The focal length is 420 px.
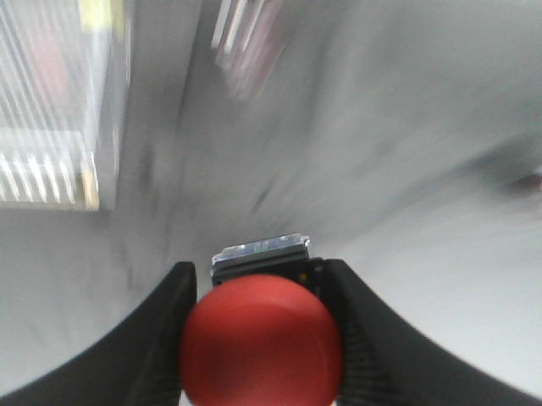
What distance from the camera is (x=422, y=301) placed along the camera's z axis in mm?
288

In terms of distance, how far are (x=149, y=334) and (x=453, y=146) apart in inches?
11.68

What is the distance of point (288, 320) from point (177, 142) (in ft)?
0.858

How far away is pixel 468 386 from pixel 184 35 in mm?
355

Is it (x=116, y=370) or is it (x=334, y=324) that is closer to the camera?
(x=116, y=370)

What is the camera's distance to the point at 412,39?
0.347 meters

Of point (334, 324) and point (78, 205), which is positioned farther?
point (78, 205)

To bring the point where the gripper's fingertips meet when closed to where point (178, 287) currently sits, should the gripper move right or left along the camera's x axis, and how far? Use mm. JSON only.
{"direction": "left", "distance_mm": 20}

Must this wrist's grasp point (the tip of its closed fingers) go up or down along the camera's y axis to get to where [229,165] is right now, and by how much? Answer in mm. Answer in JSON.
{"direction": "up", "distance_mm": 45}

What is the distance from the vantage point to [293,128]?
332mm

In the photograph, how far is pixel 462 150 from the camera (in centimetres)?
31.8

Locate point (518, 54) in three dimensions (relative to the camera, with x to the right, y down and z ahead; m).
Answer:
(0.204, -0.104, 0.337)

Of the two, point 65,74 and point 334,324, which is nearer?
point 334,324

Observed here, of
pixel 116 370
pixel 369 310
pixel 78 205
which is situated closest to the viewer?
pixel 116 370

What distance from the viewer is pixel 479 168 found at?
0.312 metres

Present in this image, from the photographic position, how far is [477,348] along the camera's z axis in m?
0.277

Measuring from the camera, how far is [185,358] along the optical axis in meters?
0.093

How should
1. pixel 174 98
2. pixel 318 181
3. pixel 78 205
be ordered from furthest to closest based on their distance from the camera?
pixel 174 98
pixel 318 181
pixel 78 205

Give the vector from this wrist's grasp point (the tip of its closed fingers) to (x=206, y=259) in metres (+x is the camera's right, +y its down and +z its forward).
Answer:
(-0.041, 0.025, 0.185)

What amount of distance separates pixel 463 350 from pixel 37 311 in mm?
293

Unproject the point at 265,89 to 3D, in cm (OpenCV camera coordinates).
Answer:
(0.3, -7.8, 34.4)

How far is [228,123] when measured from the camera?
336 millimetres

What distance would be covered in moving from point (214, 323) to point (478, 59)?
334mm

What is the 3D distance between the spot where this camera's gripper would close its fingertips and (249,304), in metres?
0.027

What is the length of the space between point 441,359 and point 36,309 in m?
0.304

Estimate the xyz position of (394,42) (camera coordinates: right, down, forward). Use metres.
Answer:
(0.109, -0.117, 0.348)

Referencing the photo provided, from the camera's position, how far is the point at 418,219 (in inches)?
11.96
